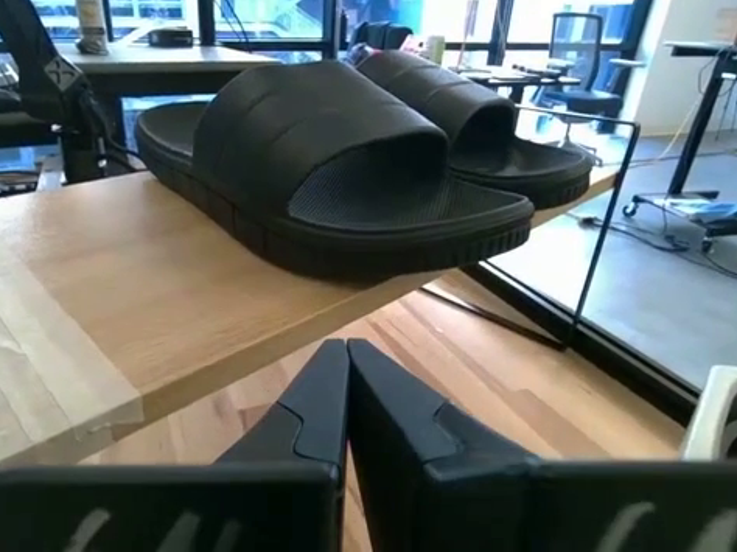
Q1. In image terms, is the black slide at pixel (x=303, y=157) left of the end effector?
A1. yes

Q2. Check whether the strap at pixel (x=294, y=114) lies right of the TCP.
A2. no

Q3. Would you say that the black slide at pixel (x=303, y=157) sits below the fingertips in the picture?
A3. no

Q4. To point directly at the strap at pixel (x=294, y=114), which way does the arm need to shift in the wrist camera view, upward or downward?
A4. up

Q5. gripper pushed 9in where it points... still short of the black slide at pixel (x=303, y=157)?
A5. no

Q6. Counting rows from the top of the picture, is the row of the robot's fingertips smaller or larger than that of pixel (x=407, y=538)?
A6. smaller

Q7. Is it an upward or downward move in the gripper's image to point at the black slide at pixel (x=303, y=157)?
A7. up

